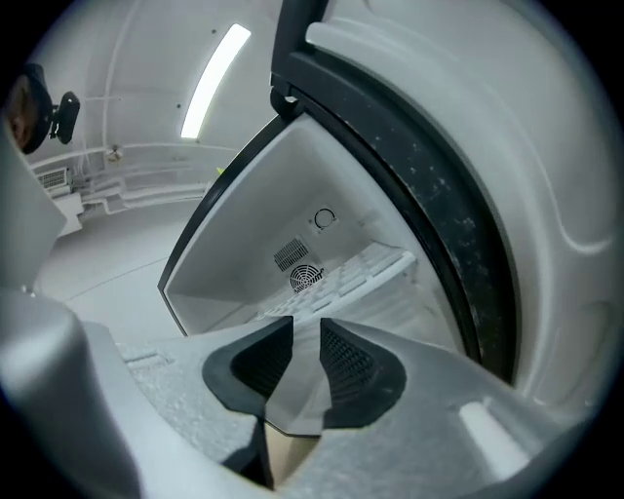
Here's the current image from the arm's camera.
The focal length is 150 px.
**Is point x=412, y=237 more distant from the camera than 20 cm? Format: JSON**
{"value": false}

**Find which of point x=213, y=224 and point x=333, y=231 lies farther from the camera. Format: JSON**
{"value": "point x=333, y=231"}

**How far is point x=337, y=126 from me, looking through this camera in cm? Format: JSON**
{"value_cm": 9.9}

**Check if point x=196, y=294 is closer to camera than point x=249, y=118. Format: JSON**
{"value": true}

